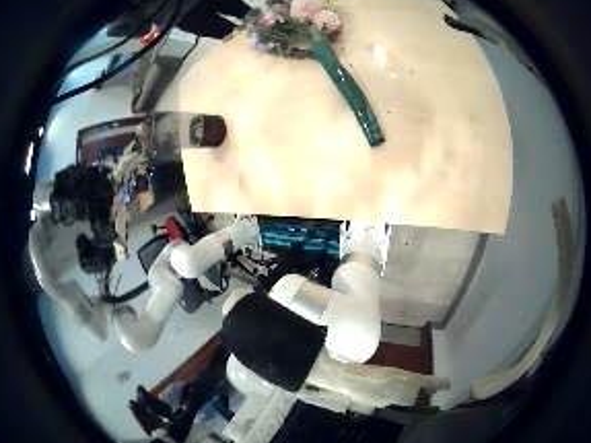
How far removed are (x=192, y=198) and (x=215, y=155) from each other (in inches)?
12.65

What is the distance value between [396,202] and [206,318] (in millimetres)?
2004

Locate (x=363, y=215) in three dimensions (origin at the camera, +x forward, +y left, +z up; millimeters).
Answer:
(356, -163, 15)

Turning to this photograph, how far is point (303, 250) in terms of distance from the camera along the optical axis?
1.784 feet

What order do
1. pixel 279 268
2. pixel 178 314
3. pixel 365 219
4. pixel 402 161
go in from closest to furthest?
pixel 402 161, pixel 365 219, pixel 279 268, pixel 178 314

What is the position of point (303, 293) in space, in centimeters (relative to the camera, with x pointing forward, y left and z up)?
(22.5, -1.2, -11.0)

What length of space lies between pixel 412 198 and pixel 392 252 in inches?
37.19

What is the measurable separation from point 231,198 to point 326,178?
0.373m

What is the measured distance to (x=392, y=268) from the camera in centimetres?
108.7

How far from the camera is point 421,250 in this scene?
0.929 m

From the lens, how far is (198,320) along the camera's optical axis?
4.568ft

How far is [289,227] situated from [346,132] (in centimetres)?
34.8

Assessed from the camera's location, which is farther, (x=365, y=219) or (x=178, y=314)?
(x=178, y=314)

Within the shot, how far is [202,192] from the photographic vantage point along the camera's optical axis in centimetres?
65.5

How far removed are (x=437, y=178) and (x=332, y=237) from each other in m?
0.322

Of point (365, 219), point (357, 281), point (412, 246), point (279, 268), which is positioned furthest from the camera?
point (412, 246)

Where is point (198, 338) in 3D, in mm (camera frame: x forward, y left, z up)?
(1178, 1003, -1191)

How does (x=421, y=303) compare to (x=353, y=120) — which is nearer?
(x=353, y=120)

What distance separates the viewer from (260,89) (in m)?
0.364

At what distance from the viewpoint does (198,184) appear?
653mm

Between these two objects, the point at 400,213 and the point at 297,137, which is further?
the point at 297,137

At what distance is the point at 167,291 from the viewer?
0.336 metres

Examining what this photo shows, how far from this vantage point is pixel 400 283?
108.2 centimetres
